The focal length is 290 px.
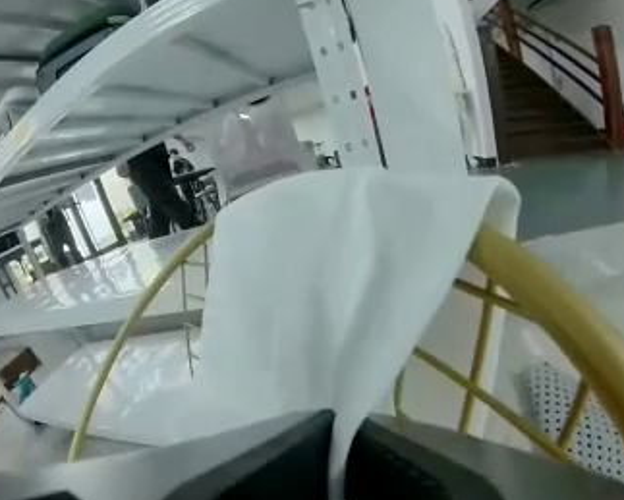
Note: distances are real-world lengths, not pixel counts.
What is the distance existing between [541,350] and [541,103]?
356.3 cm

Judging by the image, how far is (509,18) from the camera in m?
3.383

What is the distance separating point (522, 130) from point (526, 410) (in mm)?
3129

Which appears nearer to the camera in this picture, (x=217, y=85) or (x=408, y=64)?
(x=408, y=64)

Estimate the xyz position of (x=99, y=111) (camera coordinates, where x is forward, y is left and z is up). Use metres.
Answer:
(0.613, 0.519, 0.340)

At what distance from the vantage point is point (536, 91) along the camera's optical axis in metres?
2.926

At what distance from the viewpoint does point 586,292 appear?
3.001 ft

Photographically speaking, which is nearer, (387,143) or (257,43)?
(257,43)

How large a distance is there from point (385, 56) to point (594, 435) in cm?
110.9

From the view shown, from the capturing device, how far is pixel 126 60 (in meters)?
0.377

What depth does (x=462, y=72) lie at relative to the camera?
2.460 m

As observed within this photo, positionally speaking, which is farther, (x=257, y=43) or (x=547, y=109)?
(x=547, y=109)

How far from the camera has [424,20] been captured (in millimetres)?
626

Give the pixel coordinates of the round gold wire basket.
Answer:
[595, 373]

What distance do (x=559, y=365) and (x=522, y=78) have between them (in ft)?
14.013

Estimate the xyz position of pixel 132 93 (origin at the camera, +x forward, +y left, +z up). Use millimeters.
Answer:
(583, 408, 354)

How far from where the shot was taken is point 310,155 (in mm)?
1514

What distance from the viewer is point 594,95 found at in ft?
7.395
